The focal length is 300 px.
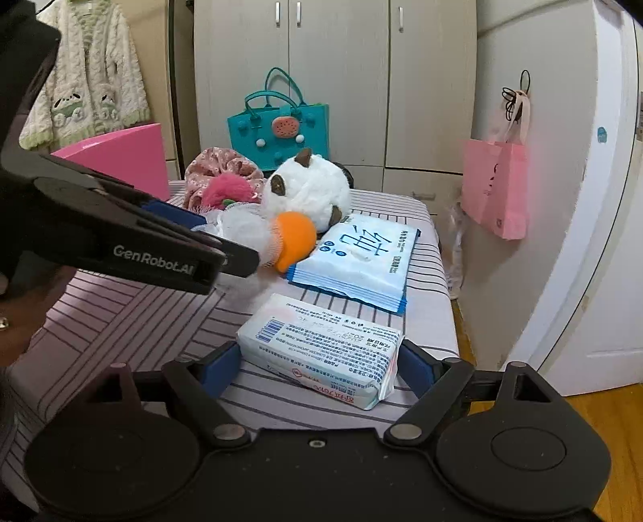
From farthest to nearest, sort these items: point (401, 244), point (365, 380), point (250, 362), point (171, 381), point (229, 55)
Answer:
point (229, 55) > point (401, 244) > point (250, 362) > point (365, 380) > point (171, 381)

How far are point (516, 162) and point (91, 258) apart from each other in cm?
83.0

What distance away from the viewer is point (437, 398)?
0.225 feet

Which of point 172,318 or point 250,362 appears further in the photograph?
point 172,318

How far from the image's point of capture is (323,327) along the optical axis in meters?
0.140

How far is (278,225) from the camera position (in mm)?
206

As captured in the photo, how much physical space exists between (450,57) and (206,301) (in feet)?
3.805

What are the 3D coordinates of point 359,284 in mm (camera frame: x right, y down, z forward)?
(29, 4, 200)

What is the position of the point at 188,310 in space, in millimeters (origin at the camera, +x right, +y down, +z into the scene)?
(-88, 21, 194)

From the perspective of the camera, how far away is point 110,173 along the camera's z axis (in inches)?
10.19

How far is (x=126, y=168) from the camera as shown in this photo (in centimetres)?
28.2

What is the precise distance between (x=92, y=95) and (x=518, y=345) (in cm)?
159.5

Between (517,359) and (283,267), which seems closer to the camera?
(283,267)

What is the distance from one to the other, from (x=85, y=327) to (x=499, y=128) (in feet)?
3.380

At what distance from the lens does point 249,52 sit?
0.805 metres

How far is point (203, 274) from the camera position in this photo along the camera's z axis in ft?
0.366

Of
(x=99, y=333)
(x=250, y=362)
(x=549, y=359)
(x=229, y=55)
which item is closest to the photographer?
(x=250, y=362)

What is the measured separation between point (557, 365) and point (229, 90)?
4.633 feet

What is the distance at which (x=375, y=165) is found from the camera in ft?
3.474

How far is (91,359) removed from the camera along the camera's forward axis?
0.488 feet

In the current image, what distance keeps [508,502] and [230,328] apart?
0.568 ft

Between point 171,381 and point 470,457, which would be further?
point 171,381

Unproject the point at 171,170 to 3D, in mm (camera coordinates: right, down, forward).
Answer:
(-643, -485, 1164)
